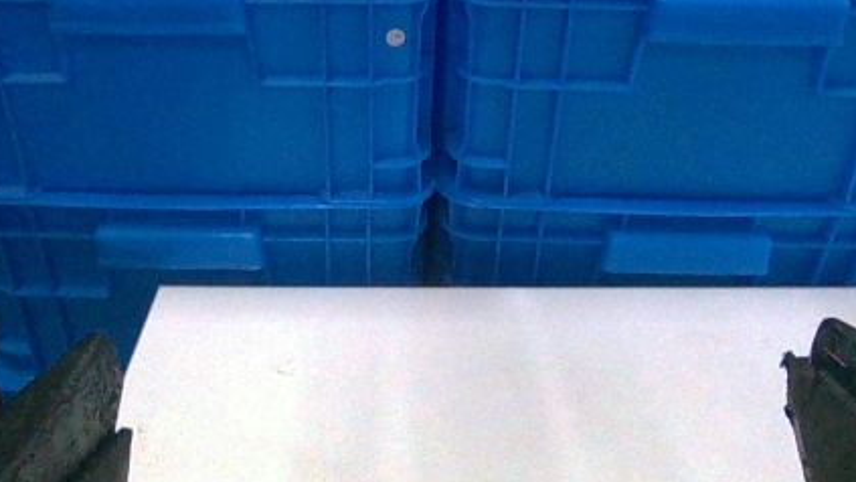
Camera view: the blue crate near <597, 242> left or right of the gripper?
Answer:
Confirmed: right.
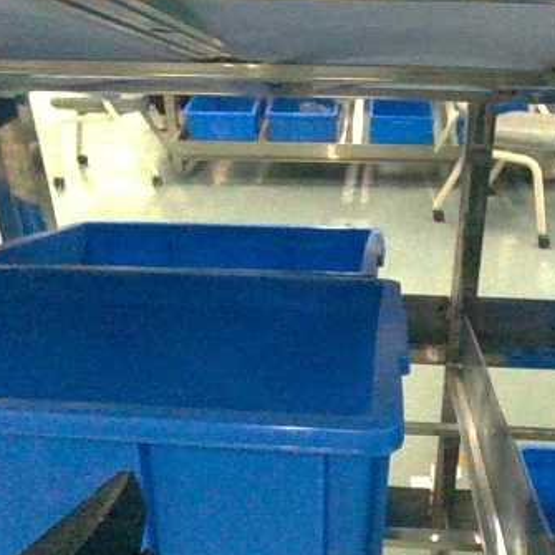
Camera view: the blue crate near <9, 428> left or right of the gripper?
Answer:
Confirmed: left.
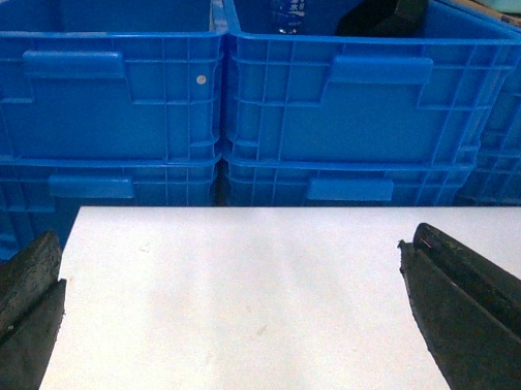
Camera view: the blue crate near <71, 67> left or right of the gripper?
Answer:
Confirmed: left.
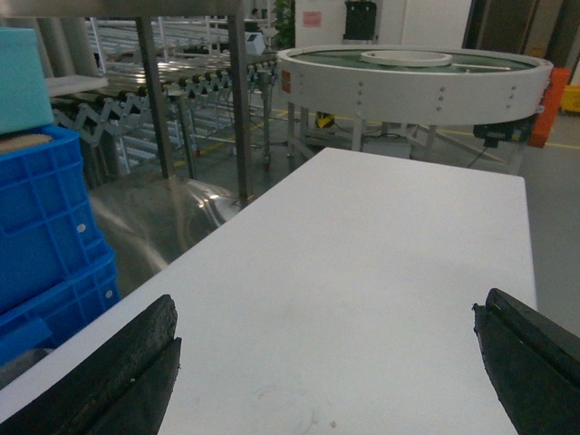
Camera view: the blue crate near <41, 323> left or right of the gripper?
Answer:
Confirmed: left.
